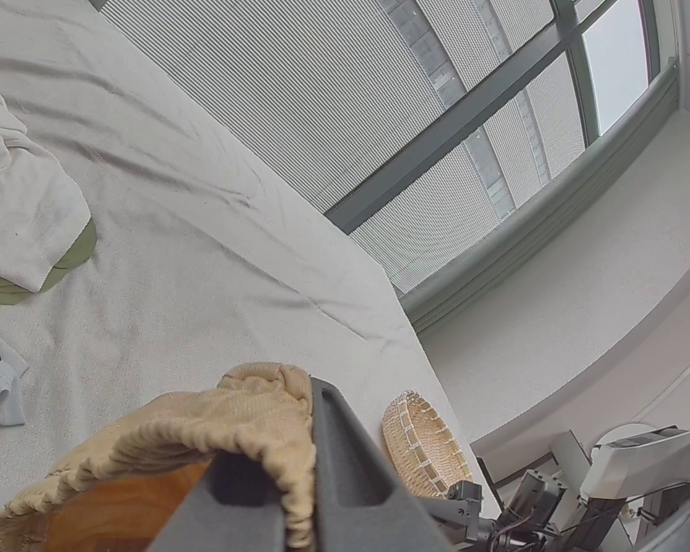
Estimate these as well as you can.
depth of pixel (x=436, y=44): 112 cm
pixel (x=488, y=175) range from camera: 156 cm
distance from camera to pixel (x=167, y=386): 30 cm
dist pixel (x=167, y=386) to pixel (x=539, y=284): 208 cm
nearer the camera, pixel (x=288, y=214) or pixel (x=539, y=284): Pixel (x=288, y=214)
